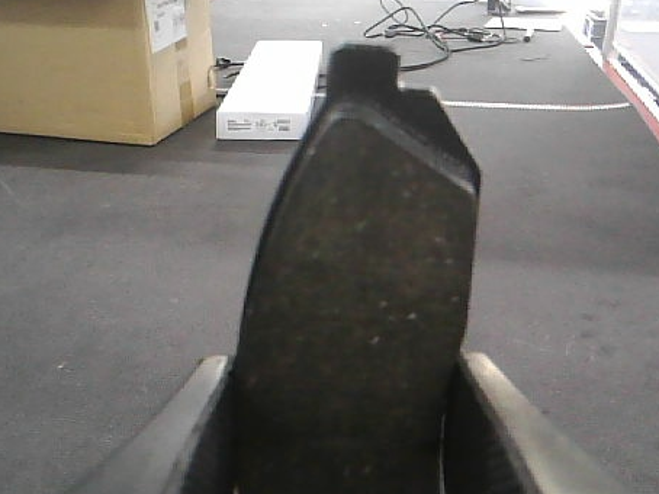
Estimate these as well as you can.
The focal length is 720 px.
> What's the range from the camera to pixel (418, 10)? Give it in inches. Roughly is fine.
I'd estimate 96 in.
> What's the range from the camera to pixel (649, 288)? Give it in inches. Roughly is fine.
I'd estimate 27 in.
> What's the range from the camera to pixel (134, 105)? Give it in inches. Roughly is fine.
I'd estimate 41 in.
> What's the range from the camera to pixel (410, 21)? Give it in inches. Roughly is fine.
I'd estimate 86 in.
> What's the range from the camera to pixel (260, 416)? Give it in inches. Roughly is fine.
I'd estimate 5 in.
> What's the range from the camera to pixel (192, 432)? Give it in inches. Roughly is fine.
I'd estimate 4 in.
